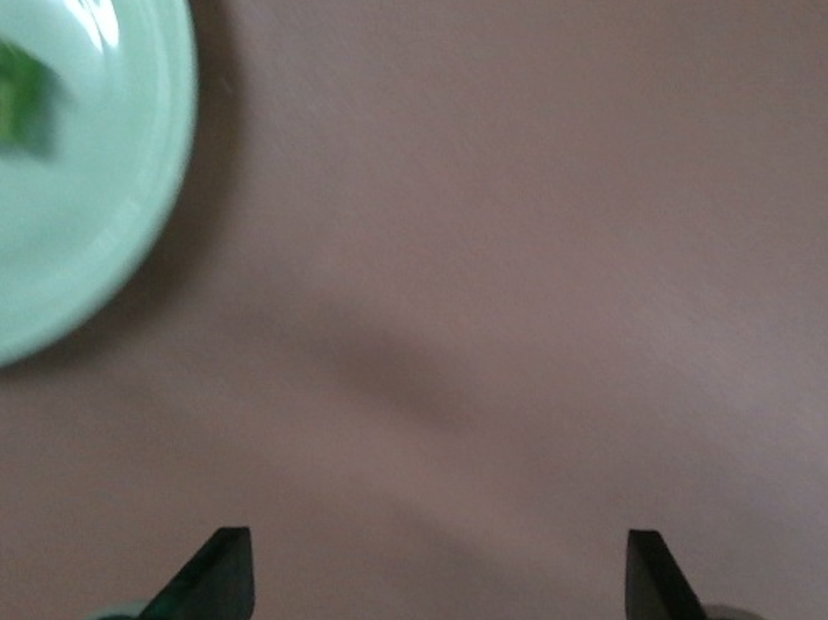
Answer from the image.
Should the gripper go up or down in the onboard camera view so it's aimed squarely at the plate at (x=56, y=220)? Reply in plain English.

For the jaws to point directly at the plate, the camera frame direction is up.

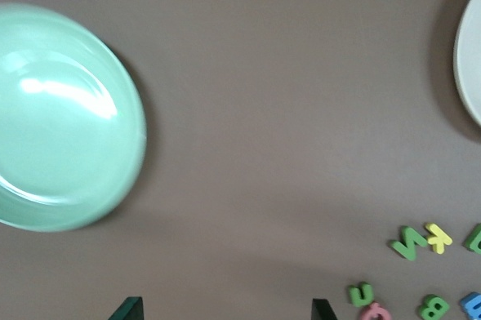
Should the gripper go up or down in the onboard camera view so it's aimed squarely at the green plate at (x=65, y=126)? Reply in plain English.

For the jaws to point directly at the green plate, the camera frame direction is up.

